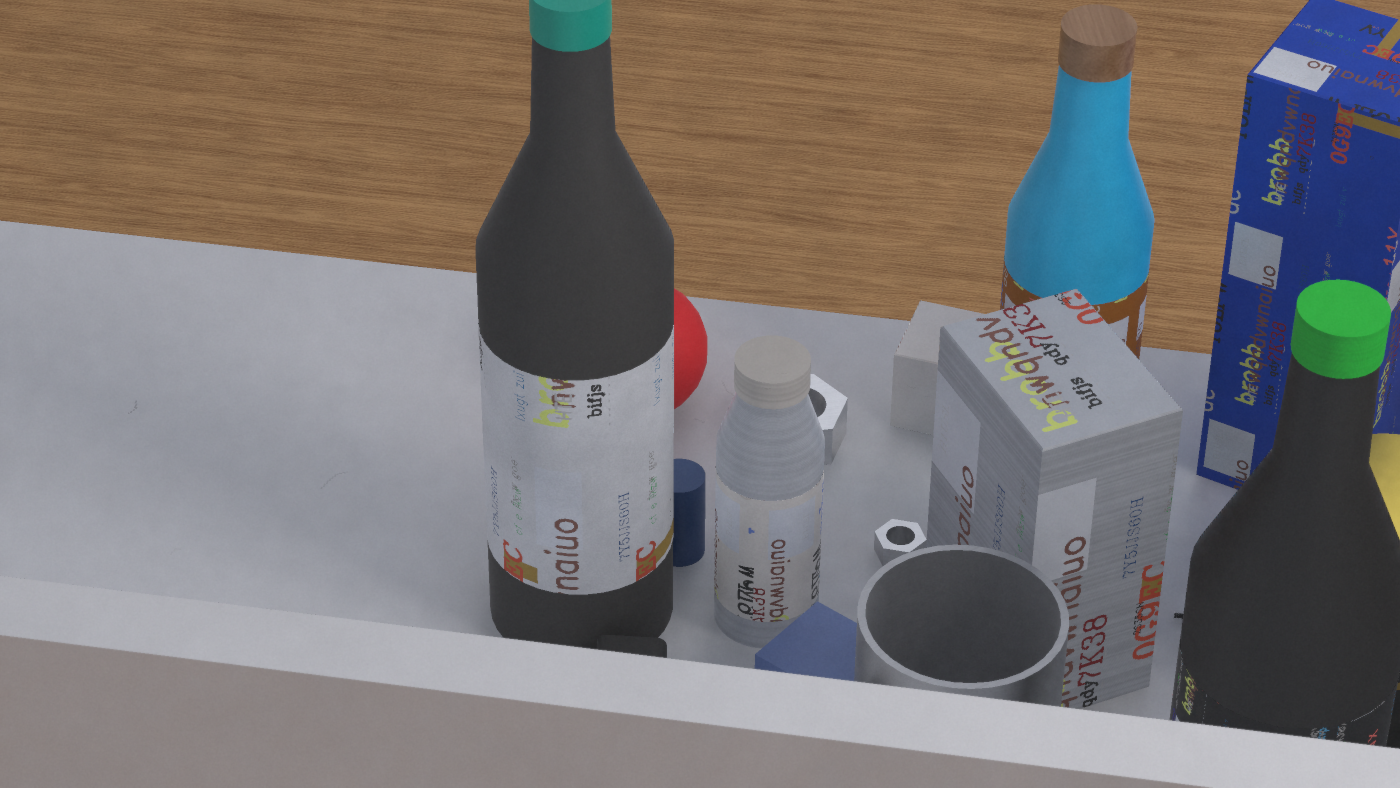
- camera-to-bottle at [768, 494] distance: 1.38m
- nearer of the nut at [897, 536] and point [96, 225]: The nut at [897, 536]
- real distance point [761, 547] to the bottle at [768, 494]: 0.03m
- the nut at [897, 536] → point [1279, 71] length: 0.26m
